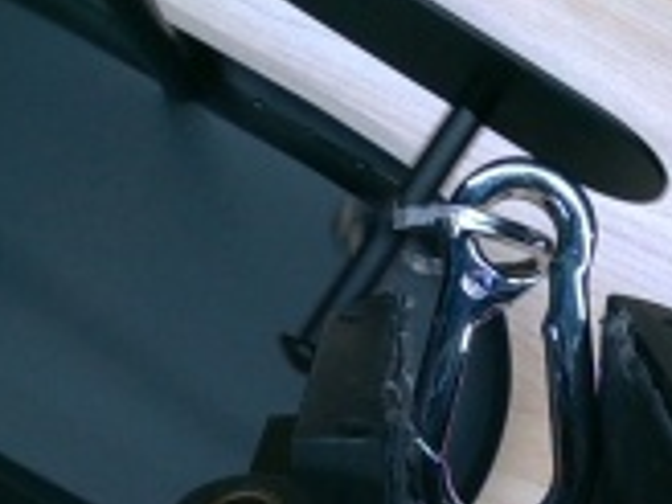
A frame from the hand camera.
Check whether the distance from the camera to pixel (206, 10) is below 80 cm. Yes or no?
yes

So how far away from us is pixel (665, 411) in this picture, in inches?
3 in

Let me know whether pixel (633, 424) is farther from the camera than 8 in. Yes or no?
no

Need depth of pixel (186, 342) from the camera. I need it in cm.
30 cm

